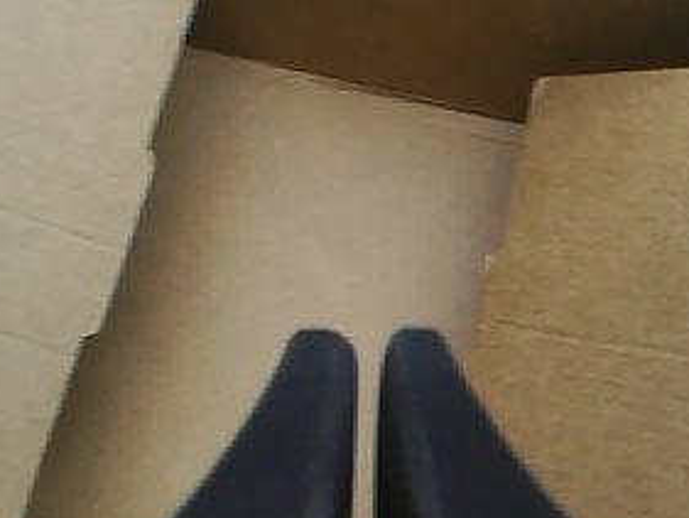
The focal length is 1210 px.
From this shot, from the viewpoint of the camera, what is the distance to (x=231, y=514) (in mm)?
88

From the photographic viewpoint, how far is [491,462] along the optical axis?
0.313 feet

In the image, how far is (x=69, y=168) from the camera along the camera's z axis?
1.060ft

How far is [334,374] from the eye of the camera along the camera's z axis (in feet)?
0.359

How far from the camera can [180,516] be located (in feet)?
0.288

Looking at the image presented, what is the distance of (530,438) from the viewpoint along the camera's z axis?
1.009 ft

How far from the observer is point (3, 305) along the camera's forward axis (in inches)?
12.33

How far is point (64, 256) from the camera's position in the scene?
0.319 meters

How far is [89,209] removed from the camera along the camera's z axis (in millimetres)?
323

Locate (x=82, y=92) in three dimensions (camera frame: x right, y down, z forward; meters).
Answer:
(-0.071, -0.045, 0.327)
